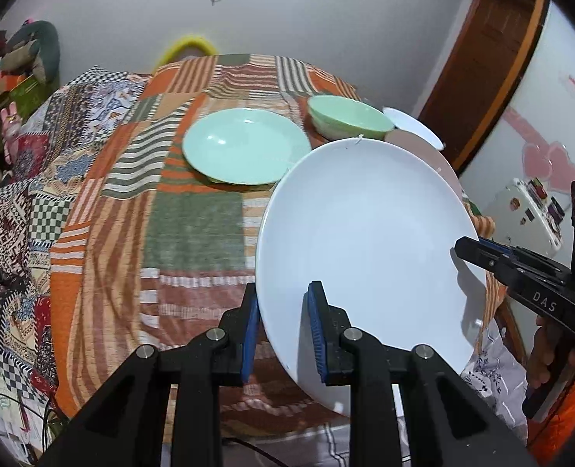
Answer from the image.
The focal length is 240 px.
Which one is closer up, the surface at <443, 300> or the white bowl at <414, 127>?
surface at <443, 300>
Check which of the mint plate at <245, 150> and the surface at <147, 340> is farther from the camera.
mint plate at <245, 150>
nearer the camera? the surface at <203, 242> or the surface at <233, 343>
surface at <233, 343>
